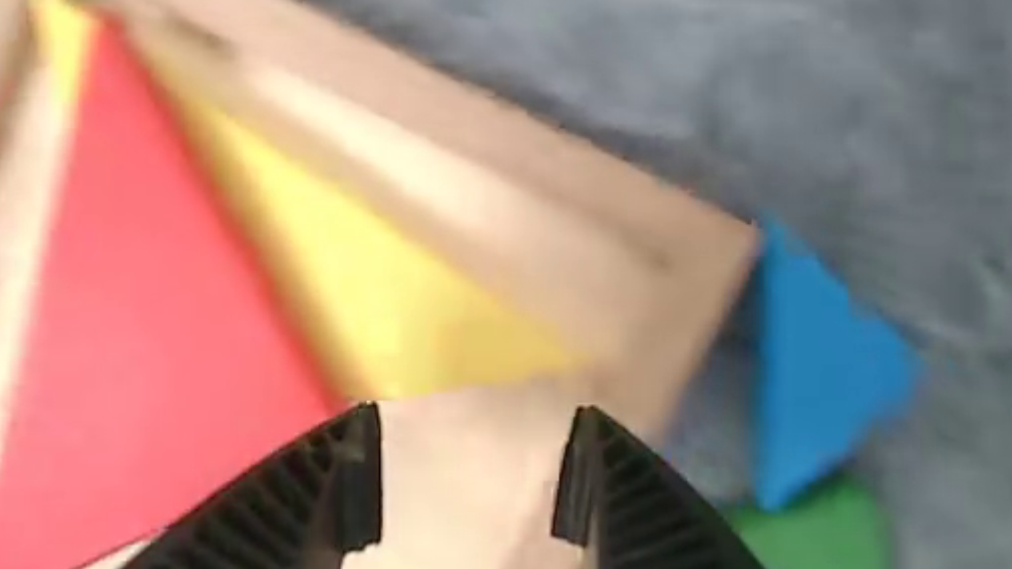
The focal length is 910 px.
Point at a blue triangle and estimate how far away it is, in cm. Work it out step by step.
Pixel: (838, 369)
Opposite edges: (762, 365), (918, 368)
Size in the image = √((918 − 762)² + (368 − 365)²) = 156 px
Real size ≈ 2.3 cm
Distance from the camera = focal length × real size / size in the image = 910 × 2.3 / 156 = 13.4 cm
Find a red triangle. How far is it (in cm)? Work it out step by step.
Pixel: (165, 373)
Opposite edges: (33, 319), (326, 387)
Size in the image = √((326 − 33)² + (387 − 319)²) = 301 px
Real size ≈ 4.7 cm
Distance from the camera = focal length × real size / size in the image = 910 × 4.7 / 301 = 14.2 cm
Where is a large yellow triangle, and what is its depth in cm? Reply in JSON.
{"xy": [393, 319], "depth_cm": 14.2}
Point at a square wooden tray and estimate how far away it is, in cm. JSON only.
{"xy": [602, 249], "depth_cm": 13.9}
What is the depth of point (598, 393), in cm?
14.3
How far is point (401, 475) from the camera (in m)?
0.149
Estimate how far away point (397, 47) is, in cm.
14.2
